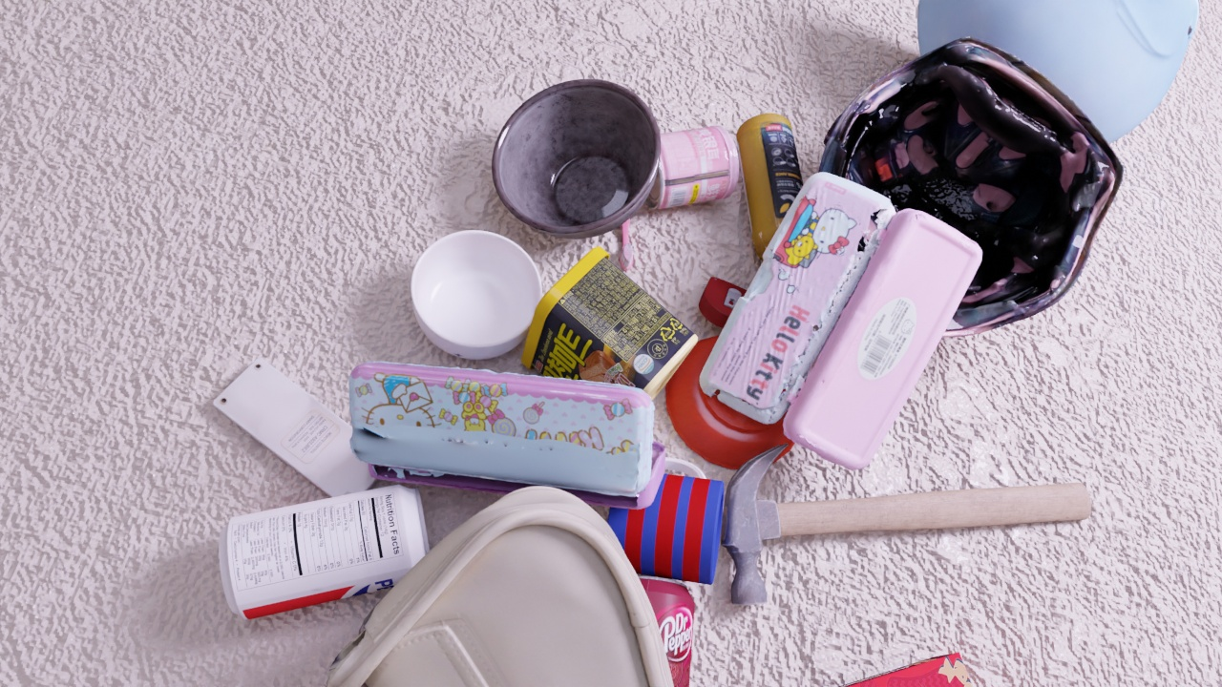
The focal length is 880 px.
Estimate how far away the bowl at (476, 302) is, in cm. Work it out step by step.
Opposite edges: (410, 292), (542, 292)
Real span ≈ 10.8 cm
Span in the image = 542 − 410 = 132 px
Distance from the camera = focal length × real span ÷ span in the image = 880 × 10.8 ÷ 132 = 72.0 cm
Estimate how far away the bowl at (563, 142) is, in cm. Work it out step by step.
Opposite edges: (492, 159), (659, 159)
Real span ≈ 14.5 cm
Span in the image = 659 − 492 = 167 px
Distance from the camera = focal length × real span ÷ span in the image = 880 × 14.5 ÷ 167 = 76.4 cm
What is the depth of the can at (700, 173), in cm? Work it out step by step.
Opposite edges: (658, 167), (740, 167)
Real span ≈ 7.4 cm
Span in the image = 740 − 658 = 82 px
Distance from the camera = focal length × real span ÷ span in the image = 880 × 7.4 ÷ 82 = 79.4 cm
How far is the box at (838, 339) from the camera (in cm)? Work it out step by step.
Opposite edges: (923, 212), (797, 444)
Real span ≈ 20.3 cm
Span in the image = √((923 − 797)² + (444 − 212)²) = 264 px
Distance from the camera = focal length × real span ÷ span in the image = 880 × 20.3 ÷ 264 = 67.7 cm
